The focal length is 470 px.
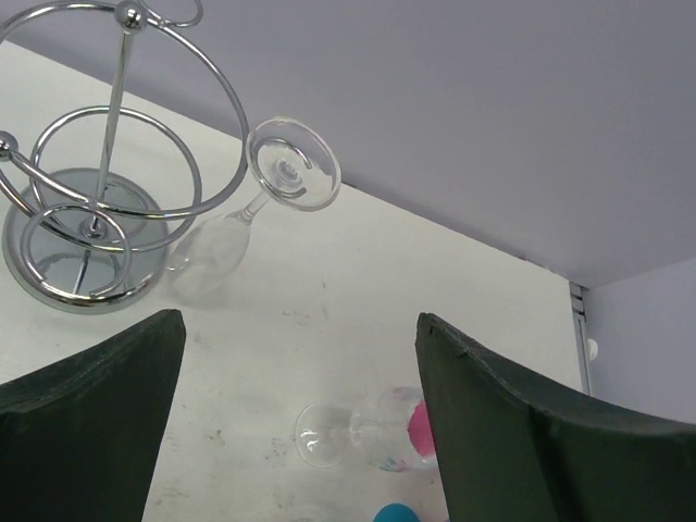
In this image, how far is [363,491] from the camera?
51.4 cm

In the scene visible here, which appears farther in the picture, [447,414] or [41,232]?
[41,232]

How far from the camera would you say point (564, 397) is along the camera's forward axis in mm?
84

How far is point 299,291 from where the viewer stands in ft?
1.829

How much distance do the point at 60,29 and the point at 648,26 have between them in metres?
0.564

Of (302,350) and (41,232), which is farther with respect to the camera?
(302,350)

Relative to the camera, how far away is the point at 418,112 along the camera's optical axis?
541 mm

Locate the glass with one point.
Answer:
(220,248)

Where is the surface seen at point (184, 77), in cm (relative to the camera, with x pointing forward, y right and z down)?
(52.1, -18.6, -20.7)

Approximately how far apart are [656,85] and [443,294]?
1.123 feet

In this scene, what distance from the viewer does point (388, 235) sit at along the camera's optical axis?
0.666 m

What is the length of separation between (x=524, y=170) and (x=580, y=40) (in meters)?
0.193

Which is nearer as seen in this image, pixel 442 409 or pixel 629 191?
pixel 442 409

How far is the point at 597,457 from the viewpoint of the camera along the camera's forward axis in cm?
5.5

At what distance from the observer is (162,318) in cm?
13.0

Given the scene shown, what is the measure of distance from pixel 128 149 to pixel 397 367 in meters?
0.408

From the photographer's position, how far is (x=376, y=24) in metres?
0.443

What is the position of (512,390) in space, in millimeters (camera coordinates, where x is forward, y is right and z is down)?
(85, 29, 23)
